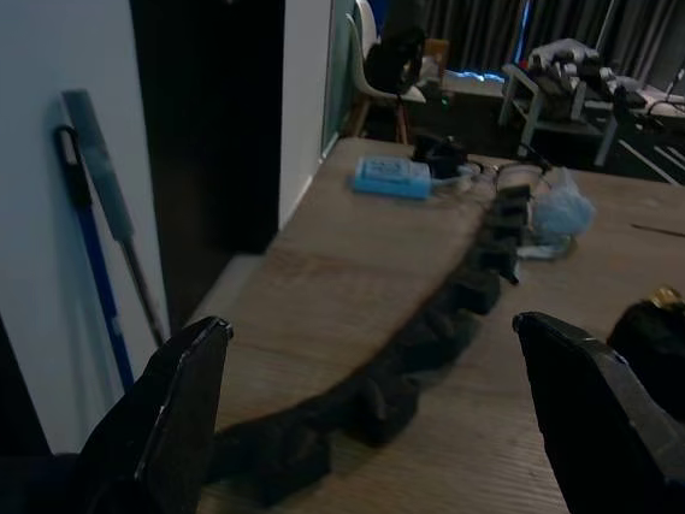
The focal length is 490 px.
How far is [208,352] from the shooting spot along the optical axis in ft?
0.315

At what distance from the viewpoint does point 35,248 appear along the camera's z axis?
23.95 inches

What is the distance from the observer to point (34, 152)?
58.9 cm

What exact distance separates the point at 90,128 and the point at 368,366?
21.87 inches

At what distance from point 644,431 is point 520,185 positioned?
1.592 feet

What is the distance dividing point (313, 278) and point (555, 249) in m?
0.222

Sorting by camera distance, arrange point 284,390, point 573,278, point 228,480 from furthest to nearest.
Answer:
point 573,278, point 284,390, point 228,480

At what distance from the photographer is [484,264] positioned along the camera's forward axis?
0.360 metres

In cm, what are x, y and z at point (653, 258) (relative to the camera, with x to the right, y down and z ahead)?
(28.6, 0.1, 44.6)

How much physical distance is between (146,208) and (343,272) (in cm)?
56.7

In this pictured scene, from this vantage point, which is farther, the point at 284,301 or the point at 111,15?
the point at 111,15

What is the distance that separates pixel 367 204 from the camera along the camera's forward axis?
0.498 metres

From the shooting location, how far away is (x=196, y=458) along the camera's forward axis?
0.082 metres

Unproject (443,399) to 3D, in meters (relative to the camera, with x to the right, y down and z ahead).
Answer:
(0.058, 0.081, 0.275)

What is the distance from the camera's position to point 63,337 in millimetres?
679

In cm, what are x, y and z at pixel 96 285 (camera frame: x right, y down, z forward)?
(-36.5, 4.3, 71.9)

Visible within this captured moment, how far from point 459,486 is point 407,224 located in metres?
0.275

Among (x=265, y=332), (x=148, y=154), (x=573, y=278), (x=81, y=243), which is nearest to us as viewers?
(x=265, y=332)

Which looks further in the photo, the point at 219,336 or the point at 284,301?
the point at 284,301

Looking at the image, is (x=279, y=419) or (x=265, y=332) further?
(x=265, y=332)

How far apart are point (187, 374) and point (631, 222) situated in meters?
0.547

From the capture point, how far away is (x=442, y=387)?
11.17 inches

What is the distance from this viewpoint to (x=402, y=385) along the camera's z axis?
0.248m
